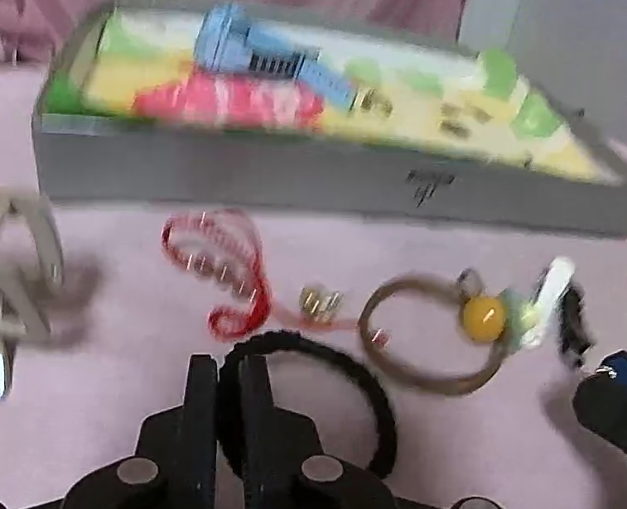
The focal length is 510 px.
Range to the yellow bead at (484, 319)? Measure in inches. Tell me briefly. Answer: 7.1 in.
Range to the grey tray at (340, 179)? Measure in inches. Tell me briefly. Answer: 8.2 in.
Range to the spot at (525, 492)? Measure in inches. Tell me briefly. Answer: 5.5 in.
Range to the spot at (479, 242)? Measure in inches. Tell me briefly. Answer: 9.5 in.
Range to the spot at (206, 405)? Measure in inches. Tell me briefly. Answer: 3.8 in.
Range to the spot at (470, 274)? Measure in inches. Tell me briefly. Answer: 8.3 in.
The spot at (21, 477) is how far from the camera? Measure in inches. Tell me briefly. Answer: Around 4.2 in.
